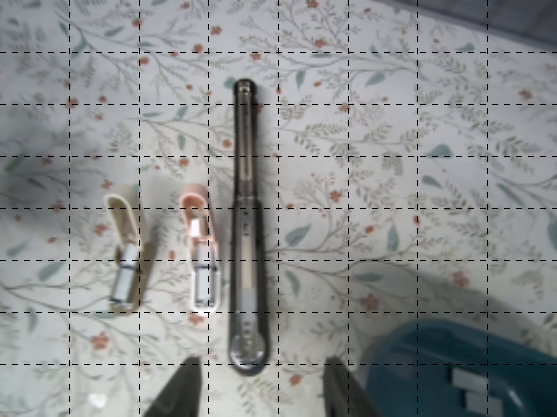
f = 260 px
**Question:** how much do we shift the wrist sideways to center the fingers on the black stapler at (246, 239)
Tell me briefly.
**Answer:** Probably 12 mm left.

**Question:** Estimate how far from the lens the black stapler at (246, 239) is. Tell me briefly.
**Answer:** Maybe 237 mm.

